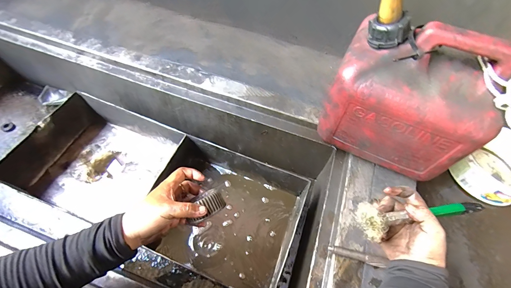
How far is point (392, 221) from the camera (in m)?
0.337
